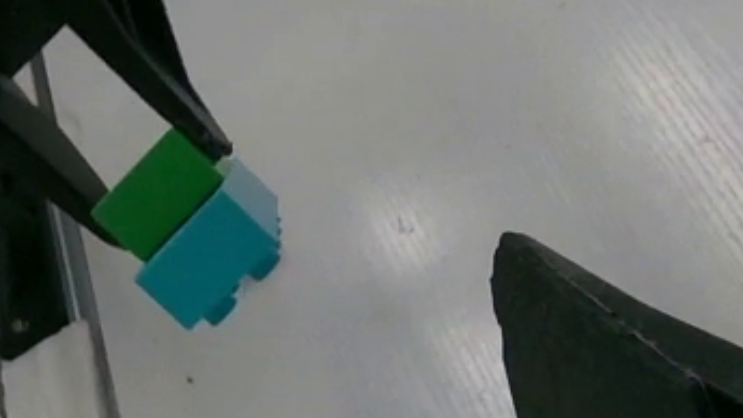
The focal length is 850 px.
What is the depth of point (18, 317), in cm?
65.5
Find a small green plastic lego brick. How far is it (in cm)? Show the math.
Pixel: (171, 182)
Endpoints: (117, 237), (199, 152)
Size in pixels = sqrt((199 - 117)^2 + (237 - 152)^2) = 118 px
True size ≈ 3.1 cm
Depth = focal length * true size / size in pixels = 850 * 3.1 / 118 = 22.3 cm
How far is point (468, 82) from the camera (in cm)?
50.8
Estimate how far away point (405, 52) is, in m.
0.541
